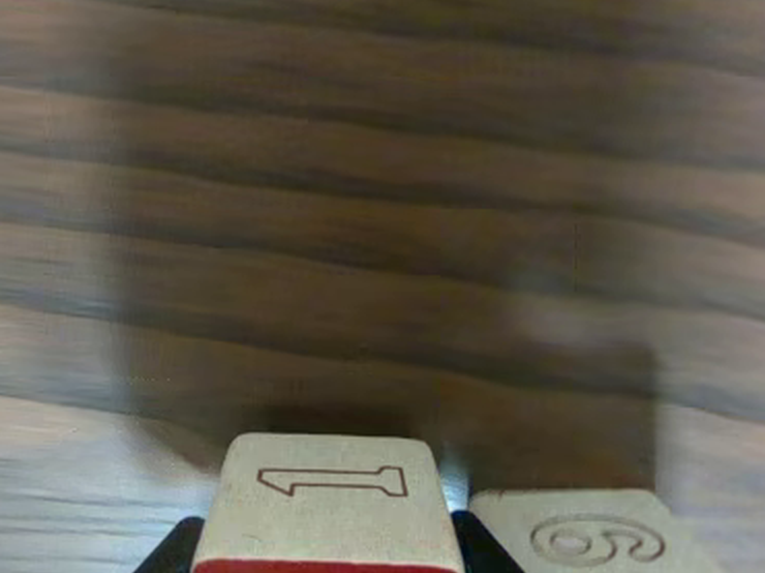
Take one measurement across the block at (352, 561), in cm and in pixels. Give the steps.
Actual size ≈ 2.9 cm
Edges: (195, 561), (460, 561)
Size in the image = 460 - 195 = 265 px
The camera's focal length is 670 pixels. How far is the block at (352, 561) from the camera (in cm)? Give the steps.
Depth = focal length × actual size / size in the image = 670 × 2.9 / 265 = 7.3 cm
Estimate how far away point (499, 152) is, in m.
0.095
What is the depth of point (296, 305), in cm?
10.2
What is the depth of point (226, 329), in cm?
10.3
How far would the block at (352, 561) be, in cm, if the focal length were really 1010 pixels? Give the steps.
Depth = focal length × actual size / size in the image = 1010 × 2.9 / 265 = 11.1 cm
